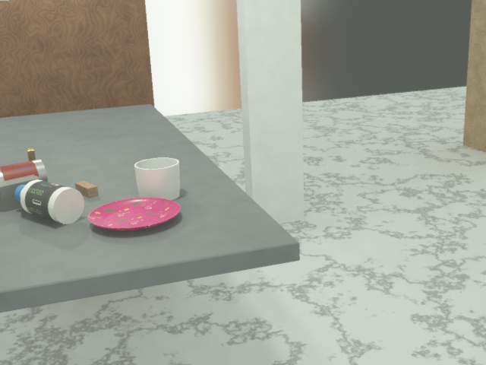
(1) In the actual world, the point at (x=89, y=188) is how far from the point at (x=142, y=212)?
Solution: ~15.6 cm.
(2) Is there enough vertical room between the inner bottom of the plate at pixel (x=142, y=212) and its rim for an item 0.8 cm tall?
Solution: Yes.
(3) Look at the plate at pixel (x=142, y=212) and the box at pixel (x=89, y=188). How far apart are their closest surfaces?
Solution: ~9.7 cm.
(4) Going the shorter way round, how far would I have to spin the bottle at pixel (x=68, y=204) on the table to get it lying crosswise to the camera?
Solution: ~39 degrees.
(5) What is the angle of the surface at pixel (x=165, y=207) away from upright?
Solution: ~69 degrees.
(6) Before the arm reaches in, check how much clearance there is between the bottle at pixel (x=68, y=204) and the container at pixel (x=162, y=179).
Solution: ~11.1 cm.
